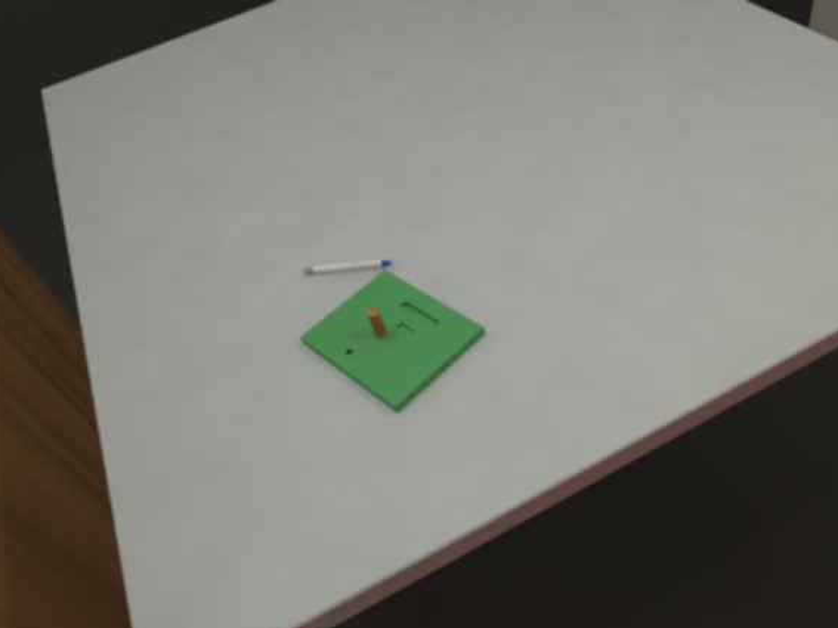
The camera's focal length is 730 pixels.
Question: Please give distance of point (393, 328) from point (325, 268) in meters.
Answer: 0.138 m

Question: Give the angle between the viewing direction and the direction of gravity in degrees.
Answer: 46 degrees

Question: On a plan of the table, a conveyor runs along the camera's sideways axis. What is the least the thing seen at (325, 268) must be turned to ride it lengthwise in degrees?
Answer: 5 degrees

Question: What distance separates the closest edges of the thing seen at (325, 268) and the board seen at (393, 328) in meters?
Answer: 0.014 m

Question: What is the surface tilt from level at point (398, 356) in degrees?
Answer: 0 degrees

